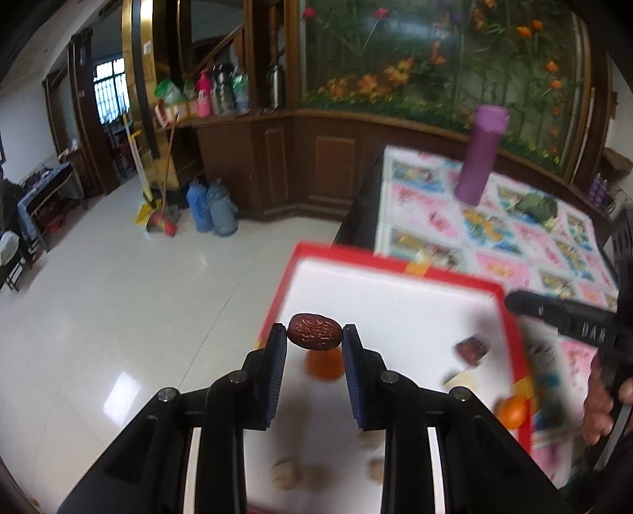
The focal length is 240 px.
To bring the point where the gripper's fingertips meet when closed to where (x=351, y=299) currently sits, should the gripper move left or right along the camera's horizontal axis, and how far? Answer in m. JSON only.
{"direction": "right", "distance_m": 0.038}

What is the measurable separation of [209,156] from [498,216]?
153.8 cm

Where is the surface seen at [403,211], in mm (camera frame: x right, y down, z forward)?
(146, -91, 375)

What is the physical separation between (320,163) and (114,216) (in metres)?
2.176

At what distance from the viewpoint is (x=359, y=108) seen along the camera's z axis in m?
1.096

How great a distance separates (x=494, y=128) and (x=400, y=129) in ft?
3.019

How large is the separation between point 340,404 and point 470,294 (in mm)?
201

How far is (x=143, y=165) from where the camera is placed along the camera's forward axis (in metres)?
1.571

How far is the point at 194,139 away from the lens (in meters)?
1.572

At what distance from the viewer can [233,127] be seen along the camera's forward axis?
1.157m

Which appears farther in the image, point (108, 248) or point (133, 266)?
point (108, 248)

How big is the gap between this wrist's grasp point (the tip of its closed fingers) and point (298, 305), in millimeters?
105

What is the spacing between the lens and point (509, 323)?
204 mm

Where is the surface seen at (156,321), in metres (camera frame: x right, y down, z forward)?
(-0.841, 0.287, 1.081)

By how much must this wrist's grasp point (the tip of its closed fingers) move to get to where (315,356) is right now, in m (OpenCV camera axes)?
(0.002, 0.030, 0.039)

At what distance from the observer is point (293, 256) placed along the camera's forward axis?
0.254m

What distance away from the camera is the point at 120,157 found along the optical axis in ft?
8.111

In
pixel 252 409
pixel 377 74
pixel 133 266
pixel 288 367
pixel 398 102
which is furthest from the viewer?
pixel 133 266

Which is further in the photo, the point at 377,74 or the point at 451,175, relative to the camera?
the point at 377,74

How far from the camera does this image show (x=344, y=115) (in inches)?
43.39

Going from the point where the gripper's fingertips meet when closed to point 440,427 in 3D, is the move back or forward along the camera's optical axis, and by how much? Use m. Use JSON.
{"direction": "back", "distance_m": 0.072}

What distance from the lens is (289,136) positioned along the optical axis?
1.265 meters

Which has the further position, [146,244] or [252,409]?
[146,244]

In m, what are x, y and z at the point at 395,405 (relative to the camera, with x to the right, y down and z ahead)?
(0.024, 0.041, 0.061)

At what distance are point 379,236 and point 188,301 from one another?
3.840 ft

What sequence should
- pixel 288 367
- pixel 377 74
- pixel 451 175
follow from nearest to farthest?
pixel 288 367, pixel 451 175, pixel 377 74

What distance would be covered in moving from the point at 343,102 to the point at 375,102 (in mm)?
173
